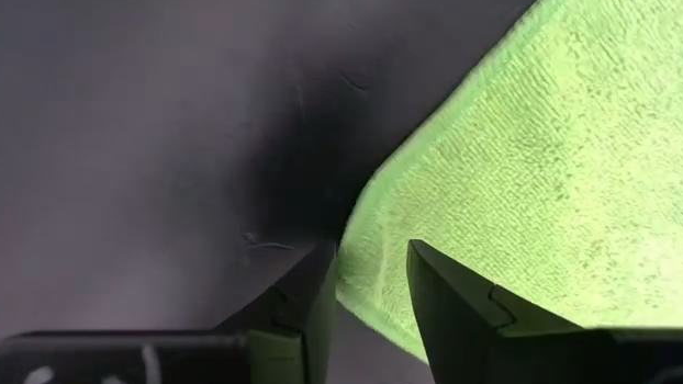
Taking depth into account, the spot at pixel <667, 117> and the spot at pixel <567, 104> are 3.8 cm apart.
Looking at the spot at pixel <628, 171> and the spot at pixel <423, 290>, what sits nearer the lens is the spot at pixel <423, 290>.
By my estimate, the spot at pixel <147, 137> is 10.5 cm from the camera.
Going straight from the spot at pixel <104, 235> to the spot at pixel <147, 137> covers 3.5 cm.
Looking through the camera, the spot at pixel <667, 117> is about 11.9 cm away.
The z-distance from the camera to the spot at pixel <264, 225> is 11.6 cm.
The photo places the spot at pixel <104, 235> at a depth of 11.2 cm.
